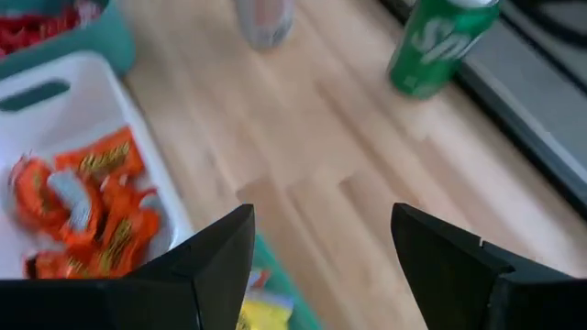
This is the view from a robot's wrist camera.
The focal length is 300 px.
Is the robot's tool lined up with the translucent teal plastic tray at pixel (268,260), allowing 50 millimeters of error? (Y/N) N.
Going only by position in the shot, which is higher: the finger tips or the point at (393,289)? The finger tips.
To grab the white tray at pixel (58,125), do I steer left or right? left
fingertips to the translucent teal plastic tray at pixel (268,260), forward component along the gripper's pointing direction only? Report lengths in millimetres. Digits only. 123
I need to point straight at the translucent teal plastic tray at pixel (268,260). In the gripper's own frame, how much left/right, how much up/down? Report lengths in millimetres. left 39, then down 118
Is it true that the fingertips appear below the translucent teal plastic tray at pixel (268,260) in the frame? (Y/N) N.
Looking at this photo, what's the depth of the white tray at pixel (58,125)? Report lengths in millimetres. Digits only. 285
